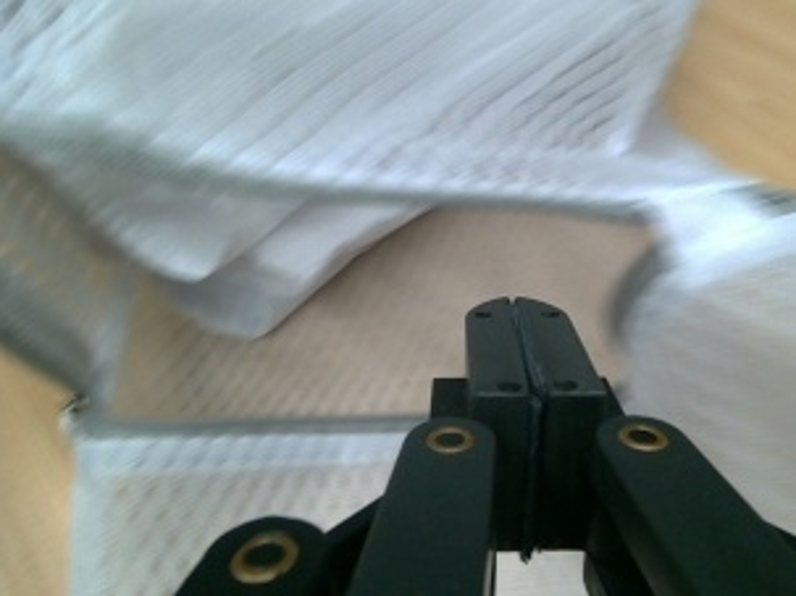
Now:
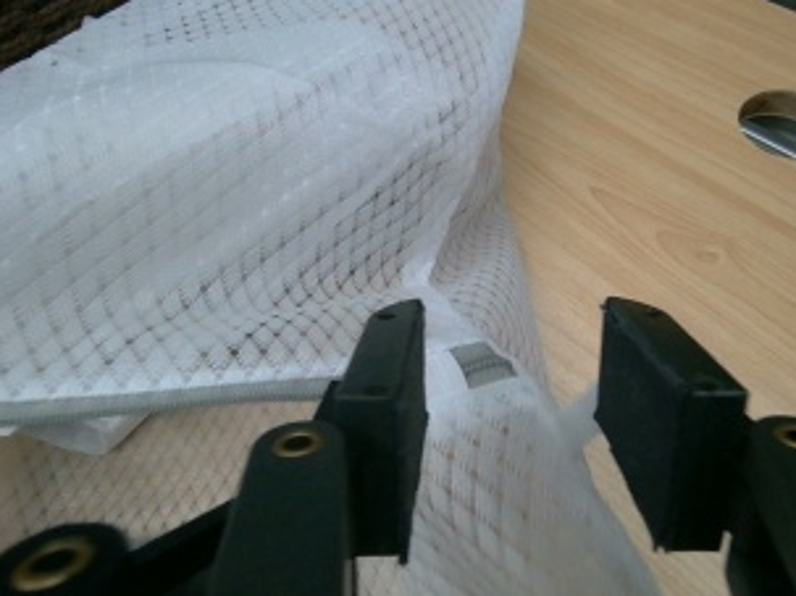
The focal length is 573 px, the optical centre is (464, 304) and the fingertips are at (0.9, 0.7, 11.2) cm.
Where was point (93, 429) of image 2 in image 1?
[261, 295]
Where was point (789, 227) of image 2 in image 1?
out of view
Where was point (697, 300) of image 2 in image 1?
out of view
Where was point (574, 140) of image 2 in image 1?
[726, 55]
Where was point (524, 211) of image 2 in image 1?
[682, 121]
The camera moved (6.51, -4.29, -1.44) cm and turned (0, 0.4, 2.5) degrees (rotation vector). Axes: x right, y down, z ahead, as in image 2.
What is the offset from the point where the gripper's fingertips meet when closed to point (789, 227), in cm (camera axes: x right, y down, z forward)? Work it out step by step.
In image 1: out of view, so can't triangulate
Estimated depth ≈ 26.0 cm
Right of the camera ≈ 14.9 cm
Down from the camera ≈ -3.5 cm
From the fingertips = (right, down, depth) - fingertips = (14.9, -3.5, 26.0) - (0.9, 0.7, 11.2) = (14.0, -4.2, 14.8) cm
Between the fingers? no
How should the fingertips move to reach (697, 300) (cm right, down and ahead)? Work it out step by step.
In image 1: out of view, so can't triangulate
Estimated depth ≈ 24.3 cm
Right of the camera = (x - centre x) · depth / focal length = (697 - 464) · 24.3 / 573 = 9.9 cm
Down from the camera = (y - centre y) · depth / focal length = (300 - 304) · 24.3 / 573 = -0.2 cm
From the fingertips = (right, down, depth) - fingertips = (9.9, -0.2, 24.3) - (0.9, 0.7, 11.2) = (9.0, -0.9, 13.1) cm
Between the fingers? no
